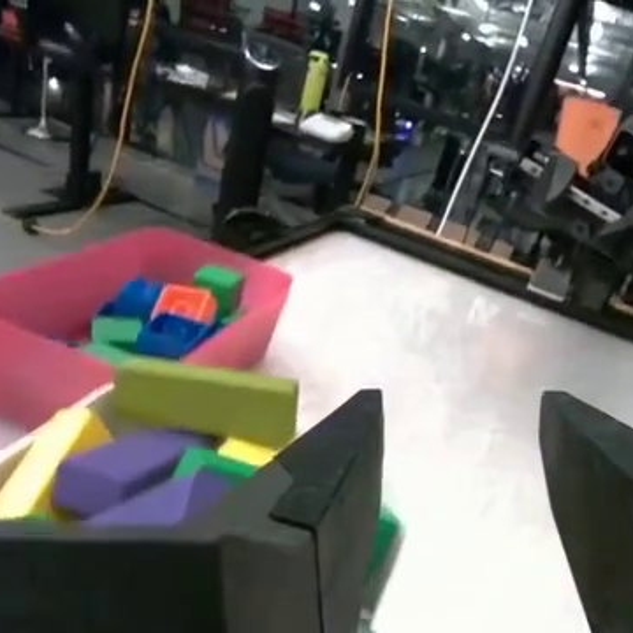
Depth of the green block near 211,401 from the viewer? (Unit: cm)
23.3 cm
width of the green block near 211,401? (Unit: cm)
2.7 cm
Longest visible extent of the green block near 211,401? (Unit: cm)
7.7 cm
